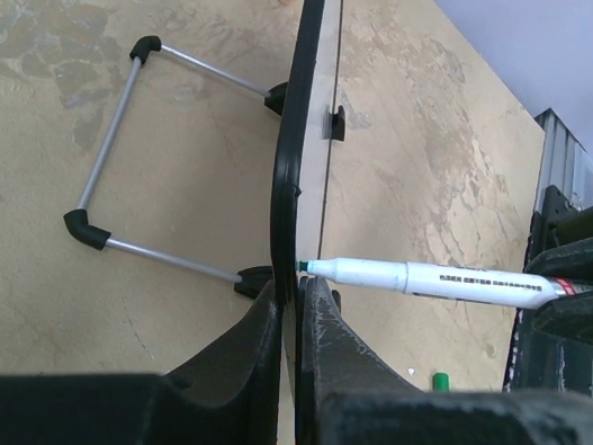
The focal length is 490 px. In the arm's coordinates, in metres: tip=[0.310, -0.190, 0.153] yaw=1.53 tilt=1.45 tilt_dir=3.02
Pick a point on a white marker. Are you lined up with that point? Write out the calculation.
White marker: pixel (526, 291)
Spot straight below the gripper: (300, 290)
Error right in the picture ~ 0.052 m
Error up in the picture ~ -0.002 m
Picture right, in the arm's axes = (cos(yaw), sin(yaw)) = (cos(1.53), sin(1.53)) = (0.041, 0.999)
Picture up, in the arm's axes = (-sin(yaw), cos(yaw)) = (-0.999, 0.041)
Move = error right * picture right + error up * picture up = 0.052 * (0.041, 0.999) + (-0.002) * (-0.999, 0.041) = (0.004, 0.052) m
Target = tip + move = (0.310, -0.190) + (0.004, 0.052) = (0.314, -0.138) m
Distance to move = sqrt(0.004**2 + 0.052**2) = 0.052 m
Lined up (within 0.02 m)? 0.052 >= 0.02, so no
